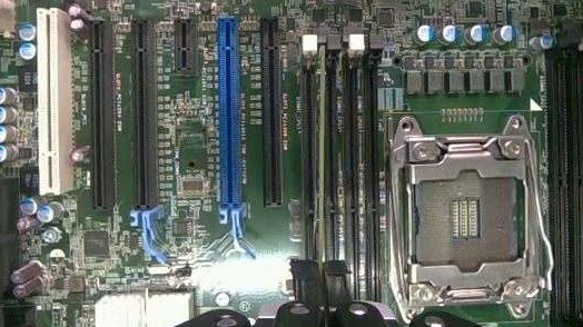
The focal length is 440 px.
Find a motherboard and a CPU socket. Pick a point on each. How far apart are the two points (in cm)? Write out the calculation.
Motherboard: at (228, 117), depth ≈ 21.2 cm
CPU socket: at (468, 243), depth ≈ 21.7 cm
Offset across the image ≈ 13.4 cm
Depth offset = 21.7 − 21.2 = 0.5 cm
Total distance = √(offset across the image² + depth offset²) = √(13.4² + 0.5²) = 13.4 cm
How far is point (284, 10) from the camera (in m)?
0.217
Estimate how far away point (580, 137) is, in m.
0.219
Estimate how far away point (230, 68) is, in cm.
21.2
